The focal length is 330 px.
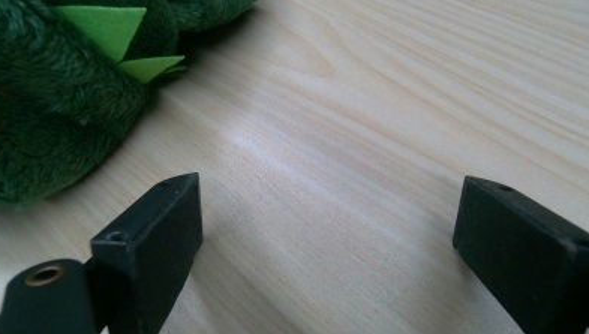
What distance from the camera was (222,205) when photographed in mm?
109

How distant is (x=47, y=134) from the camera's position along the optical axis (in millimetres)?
96

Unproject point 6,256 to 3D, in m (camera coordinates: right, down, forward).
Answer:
(-0.089, 0.028, 0.101)

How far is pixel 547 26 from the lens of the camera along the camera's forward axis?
0.153m

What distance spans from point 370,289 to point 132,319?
6.4cm

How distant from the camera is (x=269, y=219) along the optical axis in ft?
0.350

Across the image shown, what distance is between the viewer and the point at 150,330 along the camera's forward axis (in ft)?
0.208

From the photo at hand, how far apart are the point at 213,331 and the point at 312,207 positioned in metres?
0.047

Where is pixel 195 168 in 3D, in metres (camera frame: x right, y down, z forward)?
(-0.035, 0.001, 0.116)

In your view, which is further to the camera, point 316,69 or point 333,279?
point 316,69

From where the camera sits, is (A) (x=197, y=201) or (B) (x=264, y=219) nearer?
(A) (x=197, y=201)

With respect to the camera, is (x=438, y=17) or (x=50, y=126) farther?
(x=438, y=17)

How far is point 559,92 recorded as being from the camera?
5.22 inches

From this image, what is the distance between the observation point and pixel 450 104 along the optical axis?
0.130 metres

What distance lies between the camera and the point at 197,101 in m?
0.131

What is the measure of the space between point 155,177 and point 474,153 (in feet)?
0.378
